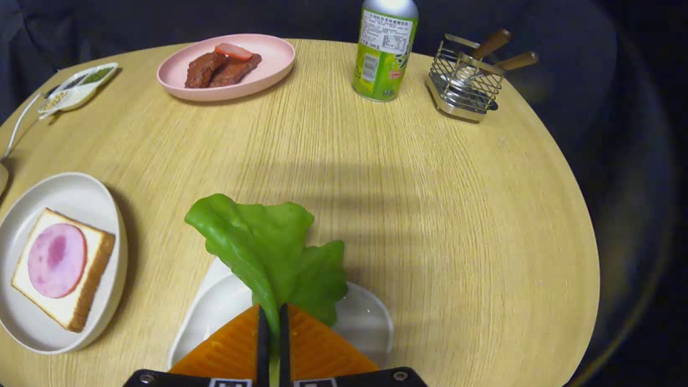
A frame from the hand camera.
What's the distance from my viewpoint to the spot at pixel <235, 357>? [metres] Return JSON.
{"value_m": 0.082}

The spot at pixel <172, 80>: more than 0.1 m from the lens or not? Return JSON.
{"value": true}

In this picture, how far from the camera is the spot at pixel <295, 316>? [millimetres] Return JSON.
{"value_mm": 124}

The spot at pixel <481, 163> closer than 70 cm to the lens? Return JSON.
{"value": true}

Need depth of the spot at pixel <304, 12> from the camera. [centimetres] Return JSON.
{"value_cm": 45.4}

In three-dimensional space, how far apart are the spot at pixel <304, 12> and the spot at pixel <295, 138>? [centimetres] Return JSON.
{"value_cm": 41.5}

